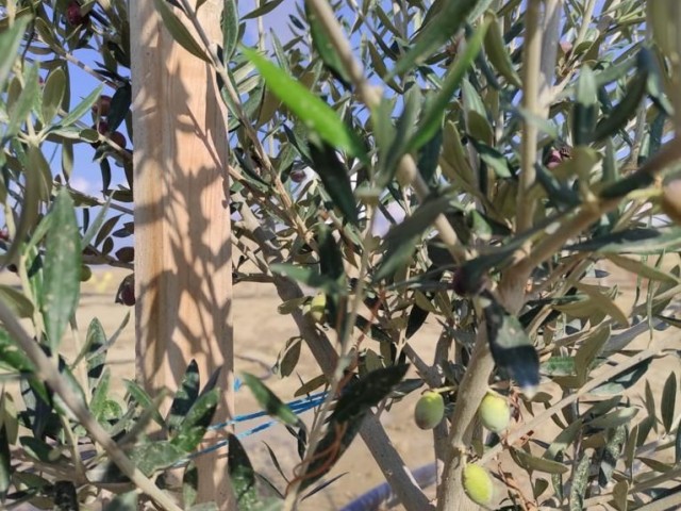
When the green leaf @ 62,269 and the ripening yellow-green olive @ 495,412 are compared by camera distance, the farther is the ripening yellow-green olive.
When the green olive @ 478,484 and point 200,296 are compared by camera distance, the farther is point 200,296.
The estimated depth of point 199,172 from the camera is 59.1 cm.
